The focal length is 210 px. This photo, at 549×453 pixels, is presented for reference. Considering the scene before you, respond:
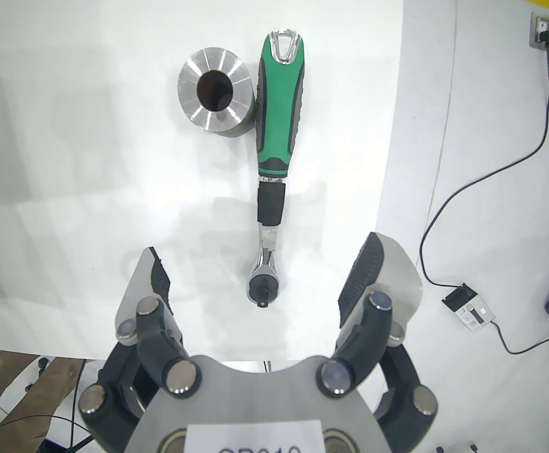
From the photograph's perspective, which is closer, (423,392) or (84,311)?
(423,392)

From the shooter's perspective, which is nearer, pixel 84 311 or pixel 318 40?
pixel 318 40

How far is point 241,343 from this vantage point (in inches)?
9.40

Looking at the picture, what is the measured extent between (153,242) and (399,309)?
0.644 ft

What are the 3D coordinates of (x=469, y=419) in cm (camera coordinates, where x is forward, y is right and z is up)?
(137.4, 144.2, -138.0)

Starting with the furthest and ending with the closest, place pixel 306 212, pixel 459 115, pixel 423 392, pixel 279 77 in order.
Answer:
pixel 459 115, pixel 306 212, pixel 279 77, pixel 423 392

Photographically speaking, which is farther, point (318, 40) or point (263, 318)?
point (263, 318)

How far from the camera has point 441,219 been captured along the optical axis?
0.790 metres

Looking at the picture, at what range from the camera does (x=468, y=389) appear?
121.0cm

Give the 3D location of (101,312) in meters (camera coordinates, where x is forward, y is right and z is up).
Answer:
(0.225, -0.189, -0.091)

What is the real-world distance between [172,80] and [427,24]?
889 mm

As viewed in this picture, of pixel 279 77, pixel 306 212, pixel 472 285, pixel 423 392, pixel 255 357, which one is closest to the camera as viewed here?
pixel 423 392

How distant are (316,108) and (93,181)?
0.191m

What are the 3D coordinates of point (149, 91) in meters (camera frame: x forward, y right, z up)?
(0.144, -0.090, 0.100)

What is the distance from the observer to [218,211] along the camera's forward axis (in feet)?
0.596

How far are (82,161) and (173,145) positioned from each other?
0.262 ft

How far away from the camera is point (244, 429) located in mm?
50

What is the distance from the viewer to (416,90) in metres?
0.643

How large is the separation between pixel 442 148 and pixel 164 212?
905 mm

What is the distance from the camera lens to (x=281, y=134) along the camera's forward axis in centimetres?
14.2

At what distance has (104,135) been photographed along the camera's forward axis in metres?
0.156

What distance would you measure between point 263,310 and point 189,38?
0.239 metres

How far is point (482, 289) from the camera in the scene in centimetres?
91.0
